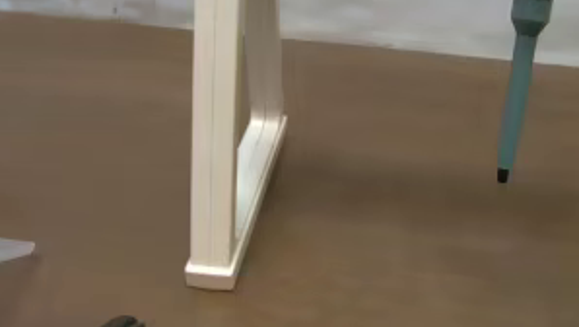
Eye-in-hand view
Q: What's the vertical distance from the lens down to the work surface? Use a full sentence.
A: The camera is 24.6 cm above the work surface.
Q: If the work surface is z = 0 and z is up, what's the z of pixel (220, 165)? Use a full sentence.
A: Pixel (220, 165) is 5.6 cm above the work surface.
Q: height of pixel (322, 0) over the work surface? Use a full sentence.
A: Measured up from the work surface, pixel (322, 0) is at 4.0 cm.
